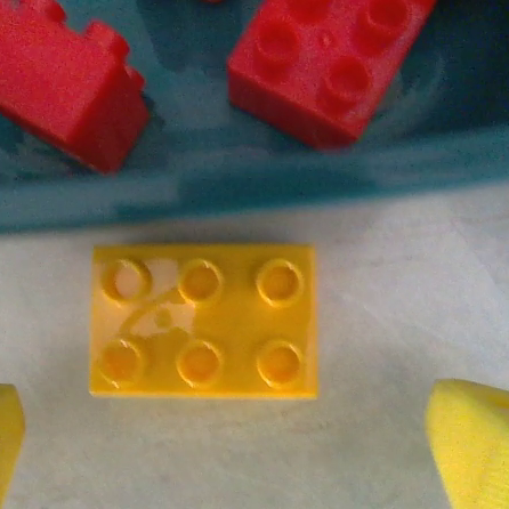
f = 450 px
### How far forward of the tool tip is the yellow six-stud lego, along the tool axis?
0.7 cm

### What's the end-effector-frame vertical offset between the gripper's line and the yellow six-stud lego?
1.6 cm up

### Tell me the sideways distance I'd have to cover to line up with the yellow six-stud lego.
0.4 cm to the left

